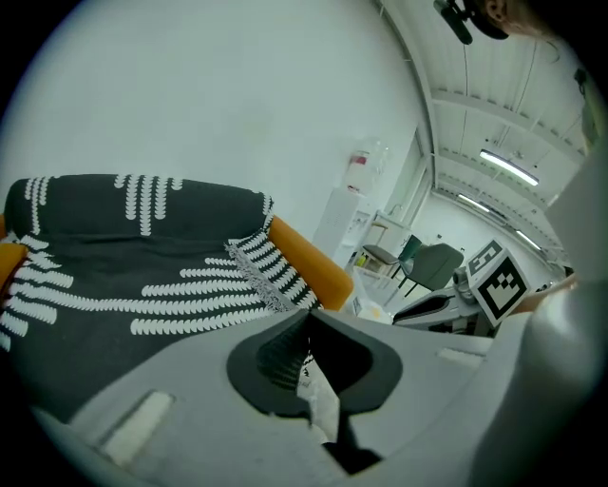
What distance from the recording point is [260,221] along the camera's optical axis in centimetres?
76.8

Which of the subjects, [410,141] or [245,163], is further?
[410,141]

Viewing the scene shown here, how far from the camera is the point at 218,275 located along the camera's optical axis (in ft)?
1.500

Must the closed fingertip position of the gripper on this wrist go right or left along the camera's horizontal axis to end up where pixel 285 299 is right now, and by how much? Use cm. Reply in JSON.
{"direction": "left", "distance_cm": 8.0}

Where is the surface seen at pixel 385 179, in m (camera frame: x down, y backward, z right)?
(-0.786, -1.636, 1.021)

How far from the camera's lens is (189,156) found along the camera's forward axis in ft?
1.570

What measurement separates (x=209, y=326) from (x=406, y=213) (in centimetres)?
459.5

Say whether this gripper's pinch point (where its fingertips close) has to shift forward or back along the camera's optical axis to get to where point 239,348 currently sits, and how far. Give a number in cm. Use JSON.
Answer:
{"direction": "back", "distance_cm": 5.5}

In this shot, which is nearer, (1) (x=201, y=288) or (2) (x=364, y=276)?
(1) (x=201, y=288)

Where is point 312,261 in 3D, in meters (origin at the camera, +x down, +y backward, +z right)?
(0.084, -0.575, 0.025)

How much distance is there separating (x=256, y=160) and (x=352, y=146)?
2.664ft

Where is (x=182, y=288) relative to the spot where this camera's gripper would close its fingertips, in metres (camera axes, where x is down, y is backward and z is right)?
(0.094, -0.238, -0.383)

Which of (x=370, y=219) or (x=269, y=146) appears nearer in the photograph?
(x=269, y=146)

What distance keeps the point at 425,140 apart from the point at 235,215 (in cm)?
370.5

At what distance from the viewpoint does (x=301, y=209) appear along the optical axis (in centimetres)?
105.8

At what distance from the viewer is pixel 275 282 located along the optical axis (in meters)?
0.555

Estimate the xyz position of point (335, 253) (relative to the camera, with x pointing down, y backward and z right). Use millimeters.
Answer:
(107, -1146, 243)

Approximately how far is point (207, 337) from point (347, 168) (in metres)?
1.309

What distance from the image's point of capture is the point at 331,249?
1175 millimetres

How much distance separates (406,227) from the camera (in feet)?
5.592

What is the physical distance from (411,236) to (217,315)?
10.910 ft

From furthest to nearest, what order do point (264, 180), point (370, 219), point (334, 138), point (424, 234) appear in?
point (424, 234) → point (370, 219) → point (334, 138) → point (264, 180)

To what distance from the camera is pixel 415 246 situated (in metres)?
2.603

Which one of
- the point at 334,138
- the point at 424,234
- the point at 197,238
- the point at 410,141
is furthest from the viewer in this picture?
the point at 424,234

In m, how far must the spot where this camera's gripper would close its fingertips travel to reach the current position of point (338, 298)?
0.432

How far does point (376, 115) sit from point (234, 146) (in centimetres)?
127.6

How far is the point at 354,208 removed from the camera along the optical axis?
3.303ft
